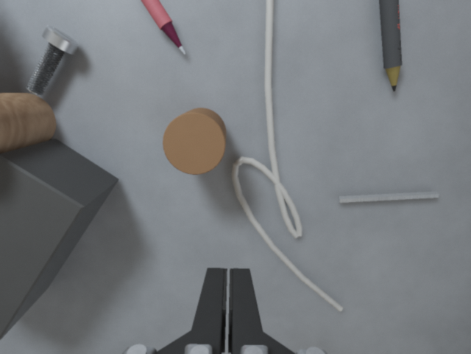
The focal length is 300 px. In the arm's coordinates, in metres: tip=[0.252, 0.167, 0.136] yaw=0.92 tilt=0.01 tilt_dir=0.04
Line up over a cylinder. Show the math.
Cylinder: pixel (195, 141)
Where the gripper would land: (228, 191)
Gap right in the image ≈ -0.019 m
Gap up in the image ≈ 0.045 m
Image right, in the arm's axes = (cos(yaw), sin(yaw)) = (cos(0.92), sin(0.92)) = (0.606, 0.796)
Image up, in the arm's axes = (-sin(yaw), cos(yaw)) = (-0.796, 0.606)
Move = gap right × image right + gap up × image up = -0.019 × (0.606, 0.796) + 0.045 × (-0.796, 0.606) = (-0.047, 0.012) m
New position = tip + move = (0.252, 0.167) + (-0.047, 0.012) = (0.205, 0.179) m
Length of the move = √((-0.047)² + 0.012²) = 0.049 m
Lined up before the move (within 0.02 m)? 0.049 ≥ 0.02, so no
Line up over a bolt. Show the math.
Bolt: pixel (51, 58)
Where the gripper would land: (228, 191)
Gap right in the image ≈ -0.111 m
Gap up in the image ≈ 0.089 m
Image right, in the arm's axes = (cos(yaw), sin(yaw)) = (cos(0.92), sin(0.92)) = (0.606, 0.796)
Image up, in the arm's axes = (-sin(yaw), cos(yaw)) = (-0.796, 0.606)
Move = gap right × image right + gap up × image up = -0.111 × (0.606, 0.796) + 0.089 × (-0.796, 0.606) = (-0.138, -0.034) m
New position = tip + move = (0.252, 0.167) + (-0.138, -0.034) = (0.114, 0.133) m
Length of the move = √((-0.138)² + (-0.034)²) = 0.142 m
Lined up before the move (within 0.02 m)? 0.142 ≥ 0.02, so no
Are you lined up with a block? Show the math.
Block: pixel (43, 218)
Where the gripper would land: (228, 191)
Gap right in the image ≈ -0.103 m
Gap up in the image ≈ 0.000 m
Image right, in the arm's axes = (cos(yaw), sin(yaw)) = (cos(0.92), sin(0.92)) = (0.606, 0.796)
Image up, in the arm's axes = (-sin(yaw), cos(yaw)) = (-0.796, 0.606)
Move = gap right × image right + gap up × image up = -0.103 × (0.606, 0.796) + 0.000 × (-0.796, 0.606) = (-0.062, -0.082) m
New position = tip + move = (0.252, 0.167) + (-0.062, -0.082) = (0.190, 0.085) m
Length of the move = √((-0.062)² + (-0.082)²) = 0.103 m
Lined up (within 0.02 m)? 0.103 ≥ 0.02, so no
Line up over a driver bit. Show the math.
Driver bit: pixel (388, 197)
Where the gripper would land: (228, 191)
Gap right in the image ≈ 0.119 m
Gap up in the image ≈ 0.000 m
Image right, in the arm's axes = (cos(yaw), sin(yaw)) = (cos(0.92), sin(0.92)) = (0.606, 0.796)
Image up, in the arm's axes = (-sin(yaw), cos(yaw)) = (-0.796, 0.606)
Move = gap right × image right + gap up × image up = 0.119 × (0.606, 0.796) + 0.000 × (-0.796, 0.606) = (0.072, 0.095) m
New position = tip + move = (0.252, 0.167) + (0.072, 0.095) = (0.324, 0.262) m
Length of the move = √(0.072² + 0.095²) = 0.119 m
Lined up before the move (within 0.02 m)? 0.119 ≥ 0.02, so no
